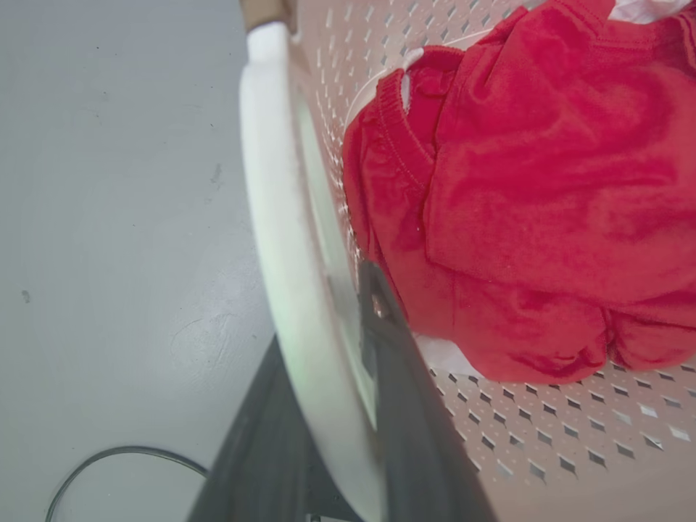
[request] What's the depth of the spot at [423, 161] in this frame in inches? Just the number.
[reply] 8.1
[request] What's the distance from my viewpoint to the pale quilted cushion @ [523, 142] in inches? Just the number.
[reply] not in this picture
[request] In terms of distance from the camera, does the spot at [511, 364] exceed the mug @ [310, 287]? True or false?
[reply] no mug in this image
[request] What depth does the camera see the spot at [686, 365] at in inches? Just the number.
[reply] 7.5
